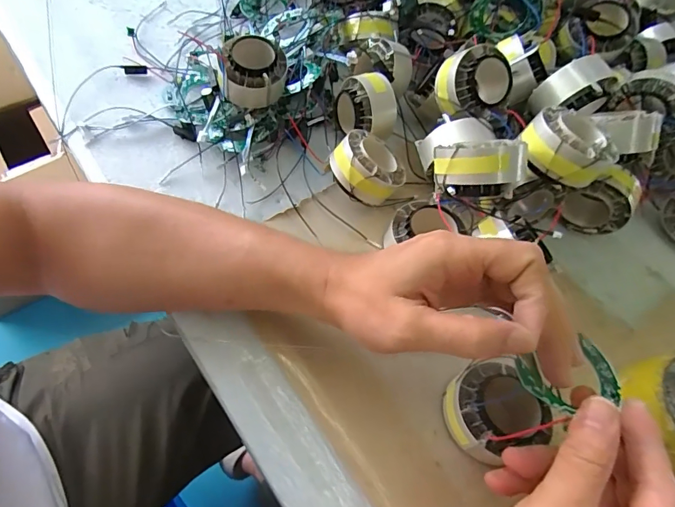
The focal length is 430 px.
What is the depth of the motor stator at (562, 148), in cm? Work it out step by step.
Edge pixels: (534, 117), (605, 176)
Real size ≈ 7.4 cm
Apparent size = √((605 - 534)² + (176 - 117)²) = 92 px
Depth = focal length × real size / apparent size = 430 × 7.4 / 92 = 34.6 cm
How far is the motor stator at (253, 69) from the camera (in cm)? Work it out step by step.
Edge pixels: (252, 34), (252, 111)
Real size ≈ 7.5 cm
Apparent size = 111 - 34 = 77 px
Depth = focal length × real size / apparent size = 430 × 7.5 / 77 = 41.9 cm
